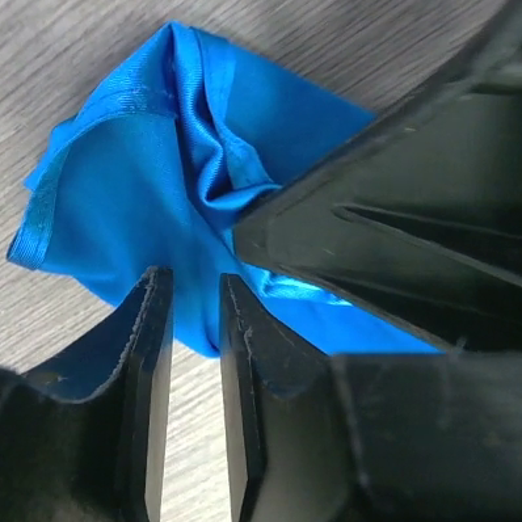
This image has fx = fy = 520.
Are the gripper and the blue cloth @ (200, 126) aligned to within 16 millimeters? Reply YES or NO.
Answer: NO.
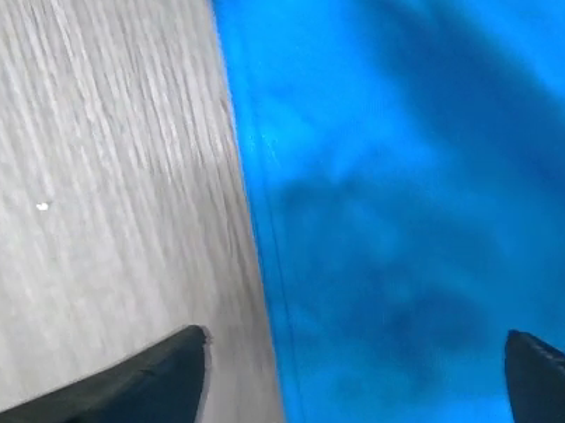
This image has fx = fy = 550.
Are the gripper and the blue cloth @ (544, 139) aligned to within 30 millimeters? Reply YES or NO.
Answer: NO.
